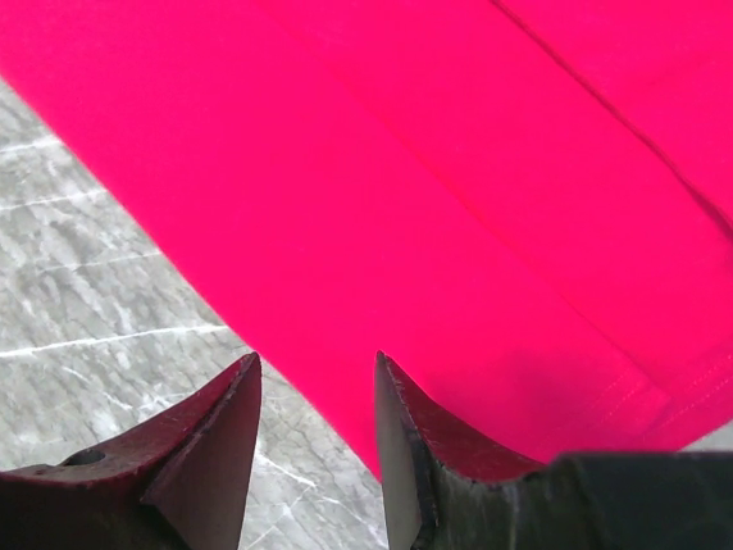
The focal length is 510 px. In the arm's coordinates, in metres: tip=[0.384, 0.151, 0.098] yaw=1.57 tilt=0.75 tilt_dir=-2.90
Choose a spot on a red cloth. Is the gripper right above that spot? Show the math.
Red cloth: at (474, 189)
Spot straight below the gripper: (362, 319)
Gap right in the picture: about 0.046 m
Gap up in the picture: about 0.057 m
Picture right, in the arm's axes = (cos(yaw), sin(yaw)) = (cos(1.57), sin(1.57)) = (0.001, 1.000)
Picture up, in the arm's axes = (-sin(yaw), cos(yaw)) = (-1.000, 0.001)
Move = gap right * picture right + gap up * picture up = 0.046 * (0.001, 1.000) + 0.057 * (-1.000, 0.001) = (-0.057, 0.046) m
Goal = tip + move = (0.384, 0.151) + (-0.057, 0.046) = (0.327, 0.197) m
Length of the move = sqrt((-0.057)^2 + 0.046^2) = 0.073 m
Lined up (within 0.02 m)? 0.073 >= 0.02, so no
